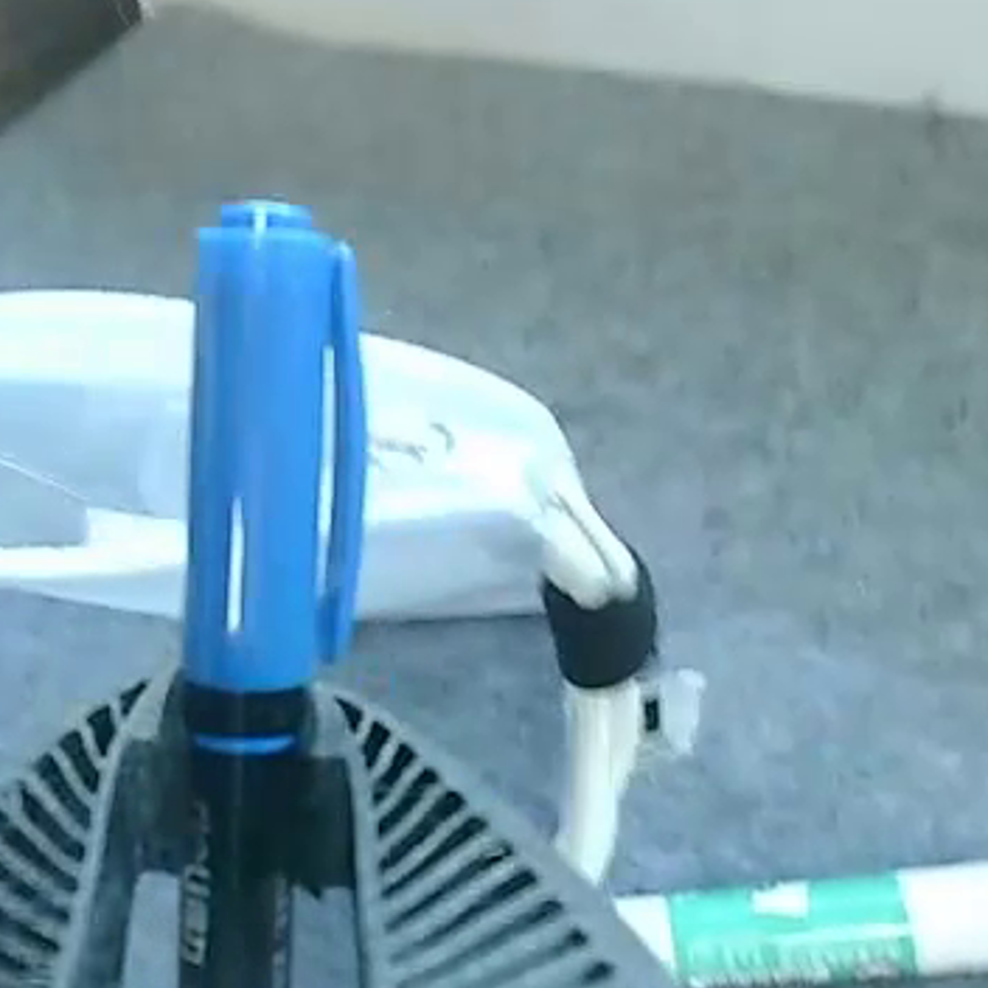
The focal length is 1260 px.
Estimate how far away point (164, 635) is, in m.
0.395
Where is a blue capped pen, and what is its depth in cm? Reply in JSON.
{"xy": [270, 447], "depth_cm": 11.9}
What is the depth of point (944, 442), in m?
0.358
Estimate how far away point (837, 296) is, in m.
0.410
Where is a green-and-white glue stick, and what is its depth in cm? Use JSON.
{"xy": [823, 922], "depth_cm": 26.1}
